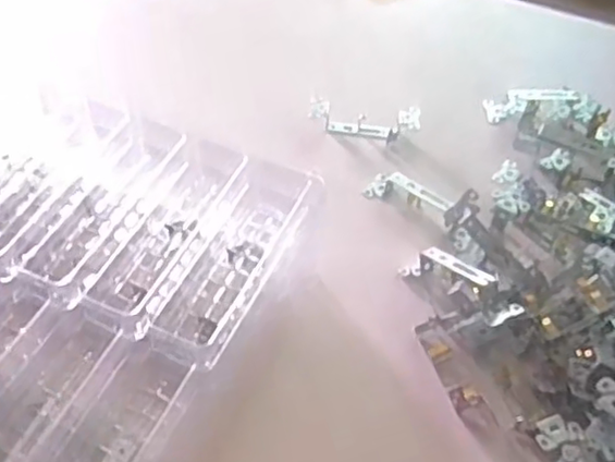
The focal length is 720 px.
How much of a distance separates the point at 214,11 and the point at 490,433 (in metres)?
0.597

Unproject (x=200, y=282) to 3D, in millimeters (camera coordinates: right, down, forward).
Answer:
(-75, 36, 492)

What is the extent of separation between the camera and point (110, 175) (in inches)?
22.48

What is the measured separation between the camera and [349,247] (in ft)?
2.060

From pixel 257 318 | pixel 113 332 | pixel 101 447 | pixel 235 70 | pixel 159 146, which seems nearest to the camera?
pixel 101 447

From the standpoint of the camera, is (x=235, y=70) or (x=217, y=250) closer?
(x=217, y=250)

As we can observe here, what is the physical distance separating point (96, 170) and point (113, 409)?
0.221 meters

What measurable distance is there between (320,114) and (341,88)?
64mm

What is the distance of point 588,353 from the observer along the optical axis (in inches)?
21.39

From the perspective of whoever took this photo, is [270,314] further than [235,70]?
No

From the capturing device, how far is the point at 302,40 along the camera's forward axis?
0.814 meters

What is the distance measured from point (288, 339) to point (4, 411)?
203 mm

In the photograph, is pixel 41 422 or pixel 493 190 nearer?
pixel 41 422

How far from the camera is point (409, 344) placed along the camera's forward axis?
1.831 ft

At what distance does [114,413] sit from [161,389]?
31 mm

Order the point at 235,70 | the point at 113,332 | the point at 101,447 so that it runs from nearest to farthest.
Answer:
the point at 101,447
the point at 113,332
the point at 235,70

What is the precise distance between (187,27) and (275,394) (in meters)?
0.483

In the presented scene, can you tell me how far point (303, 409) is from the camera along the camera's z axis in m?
0.512

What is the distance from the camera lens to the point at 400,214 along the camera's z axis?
2.195ft

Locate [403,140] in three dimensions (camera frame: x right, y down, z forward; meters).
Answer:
(0.091, -0.089, 0.722)

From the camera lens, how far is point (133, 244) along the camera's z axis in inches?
20.05

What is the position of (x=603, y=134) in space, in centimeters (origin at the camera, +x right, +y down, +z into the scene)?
(28.4, -9.3, 73.2)

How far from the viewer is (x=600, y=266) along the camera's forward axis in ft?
1.943
